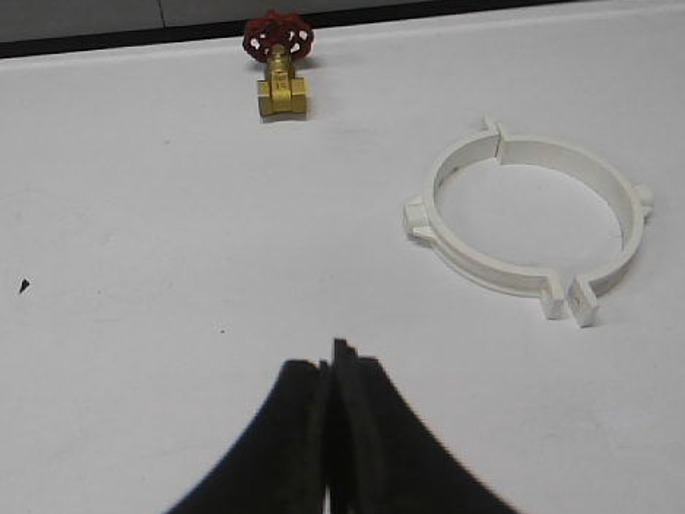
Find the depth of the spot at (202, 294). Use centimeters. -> 41.4 centimeters
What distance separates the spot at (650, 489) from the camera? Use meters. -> 0.340 meters
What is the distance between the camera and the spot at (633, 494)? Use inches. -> 13.4 inches
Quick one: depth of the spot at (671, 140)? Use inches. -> 19.2 inches
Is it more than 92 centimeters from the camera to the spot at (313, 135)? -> no
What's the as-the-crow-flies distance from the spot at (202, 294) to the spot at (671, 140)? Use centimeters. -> 32.6 centimeters
